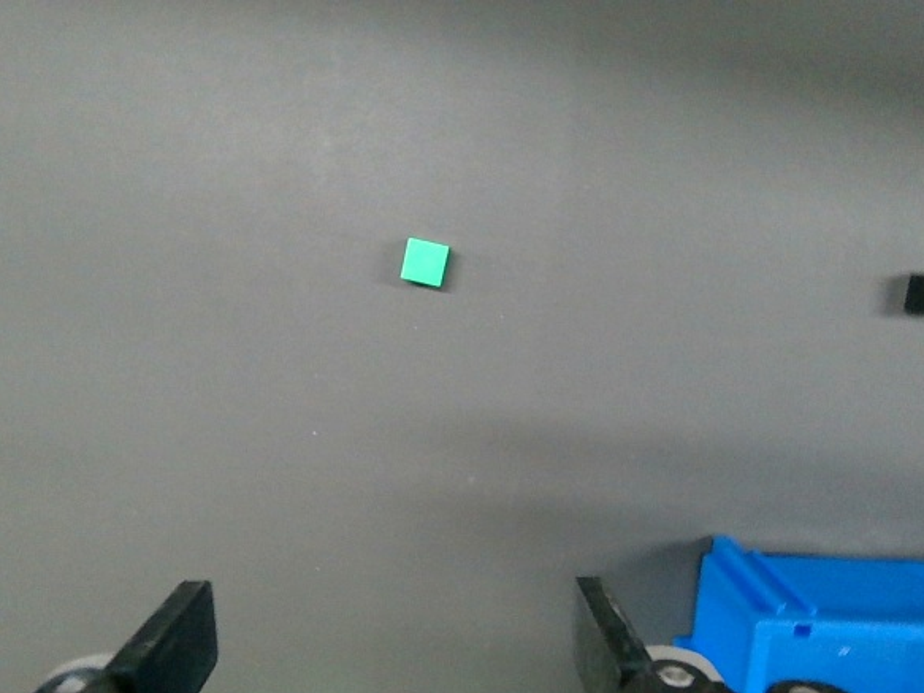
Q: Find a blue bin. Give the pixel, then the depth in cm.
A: 810,611, 47.3 centimeters
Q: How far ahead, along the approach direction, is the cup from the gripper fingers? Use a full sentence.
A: This photo doesn't show any cup.
